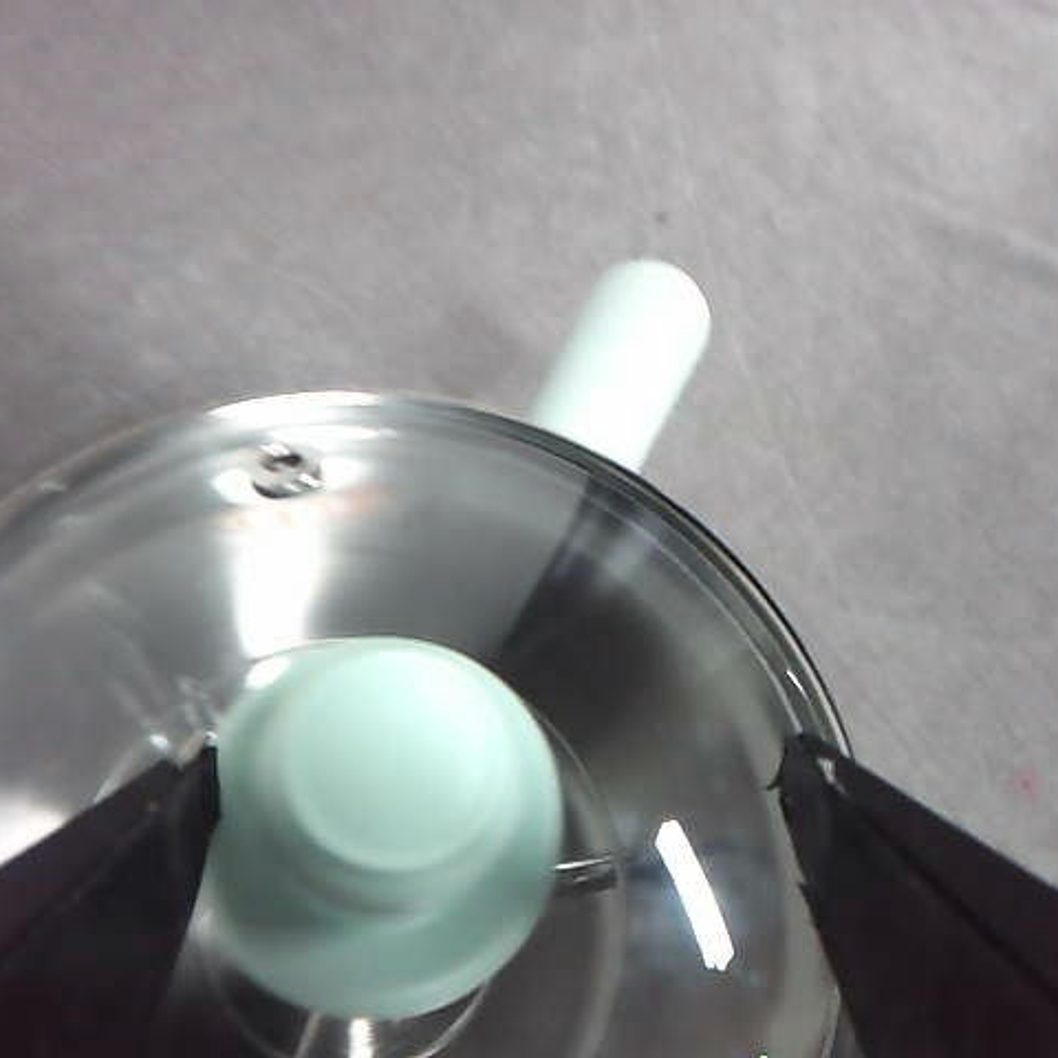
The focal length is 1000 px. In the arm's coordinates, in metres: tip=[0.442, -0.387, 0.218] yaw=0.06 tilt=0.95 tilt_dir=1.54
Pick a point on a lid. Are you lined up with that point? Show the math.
Lid: at (95, 622)
Where the gripper would land, going straight down: (509, 770)
Gap right in the image ~ -0.063 m
Gap up in the image ~ 0.035 m
Image right, in the arm's axes = (cos(yaw), sin(yaw)) = (cos(0.06), sin(0.06)) = (0.998, 0.060)
Image up, in the arm's axes = (-sin(yaw), cos(yaw)) = (-0.060, 0.998)
Move = gap right * image right + gap up * image up = -0.063 * (0.998, 0.060) + 0.035 * (-0.060, 0.998) = (-0.065, 0.031) m
Target = tip + move = (0.442, -0.387) + (-0.065, 0.031) = (0.377, -0.356) m
Distance to move = sqrt((-0.065)**2 + 0.031**2) = 0.072 m
Lined up (within 0.02 m)? 0.072 >= 0.02, so no
